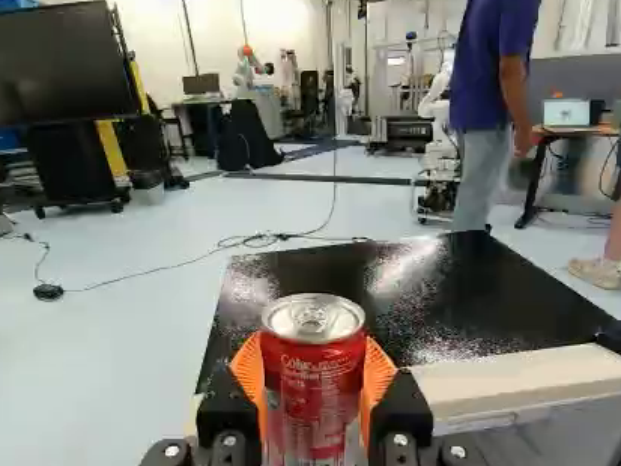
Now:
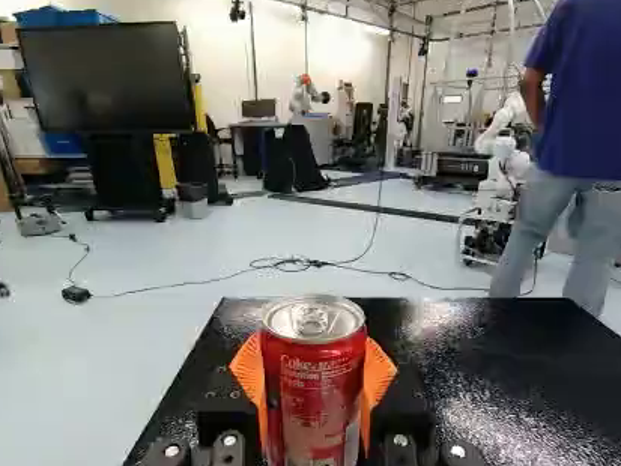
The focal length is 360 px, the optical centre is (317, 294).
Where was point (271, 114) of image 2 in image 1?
[215, 90]
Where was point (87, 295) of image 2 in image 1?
[60, 291]
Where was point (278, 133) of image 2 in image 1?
[225, 109]
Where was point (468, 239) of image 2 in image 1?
[421, 199]
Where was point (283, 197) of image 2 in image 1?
[239, 175]
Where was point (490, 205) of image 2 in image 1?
[438, 165]
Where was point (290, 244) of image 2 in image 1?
[254, 220]
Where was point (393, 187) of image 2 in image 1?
[346, 155]
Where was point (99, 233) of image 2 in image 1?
[55, 230]
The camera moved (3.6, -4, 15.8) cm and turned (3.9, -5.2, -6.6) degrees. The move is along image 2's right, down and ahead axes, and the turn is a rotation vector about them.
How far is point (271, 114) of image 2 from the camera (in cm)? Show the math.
In image 1: (215, 90)
Lens distortion: small
Corrected for the turn = (215, 90) rotated by (-3.9, 5.2, 6.6) degrees = (274, 117)
Disparity in x = 274 - 271 = 3 px, too small to triangulate
Depth ≈ 653.5 cm
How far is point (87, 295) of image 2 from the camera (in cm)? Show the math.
In image 1: (60, 291)
Lens distortion: small
Corrected for the turn = (60, 291) rotated by (-3.9, 5.2, 6.6) degrees = (107, 289)
Disparity in x = 107 - 87 = 20 px
Pixels from centre = 107 - 317 = -210 px
Depth = (focal length × move right - pixels from centre × move ahead) / disparity = (360 × 3.6 - (-210) × 15.8) / 20 = (1296 - (-3318)) / 20 = 4614 / 20 = 230.7 cm
